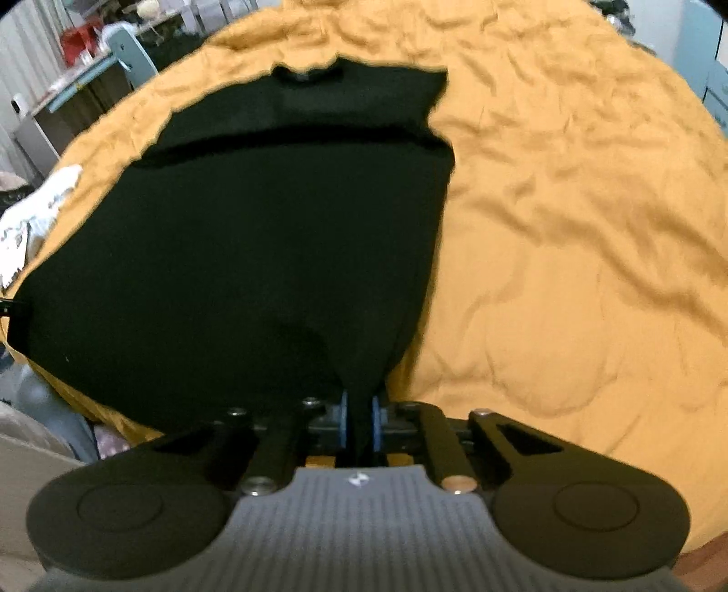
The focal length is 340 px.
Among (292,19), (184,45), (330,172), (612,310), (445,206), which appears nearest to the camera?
(612,310)

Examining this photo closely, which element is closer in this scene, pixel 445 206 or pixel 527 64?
pixel 445 206

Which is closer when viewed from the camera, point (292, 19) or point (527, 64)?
point (527, 64)

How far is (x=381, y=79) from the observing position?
460mm

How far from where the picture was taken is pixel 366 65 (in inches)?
19.79

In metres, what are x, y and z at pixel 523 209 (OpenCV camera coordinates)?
(0.136, -0.081, 0.254)

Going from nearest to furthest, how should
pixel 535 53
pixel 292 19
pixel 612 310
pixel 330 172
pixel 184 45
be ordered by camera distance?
pixel 612 310 → pixel 330 172 → pixel 535 53 → pixel 292 19 → pixel 184 45

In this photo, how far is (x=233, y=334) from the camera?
20.8 cm

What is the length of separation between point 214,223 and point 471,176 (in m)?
0.25

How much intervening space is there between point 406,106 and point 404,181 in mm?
165

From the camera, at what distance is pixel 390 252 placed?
245 millimetres

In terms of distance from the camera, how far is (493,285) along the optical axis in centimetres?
23.0

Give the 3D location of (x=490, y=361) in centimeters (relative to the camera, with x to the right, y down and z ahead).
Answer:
(8.1, 3.4, 19.9)

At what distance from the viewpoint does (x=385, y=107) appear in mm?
382

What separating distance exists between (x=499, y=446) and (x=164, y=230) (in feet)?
1.19

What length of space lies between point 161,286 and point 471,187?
289 millimetres

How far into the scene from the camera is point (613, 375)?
17.6cm

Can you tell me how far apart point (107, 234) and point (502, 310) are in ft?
1.46

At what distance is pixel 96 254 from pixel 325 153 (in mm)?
301

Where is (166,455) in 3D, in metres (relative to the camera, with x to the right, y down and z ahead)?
(-0.042, 0.032, 0.061)

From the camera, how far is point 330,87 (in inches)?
18.89

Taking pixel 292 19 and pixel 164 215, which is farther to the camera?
pixel 292 19

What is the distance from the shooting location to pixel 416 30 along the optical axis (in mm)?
544
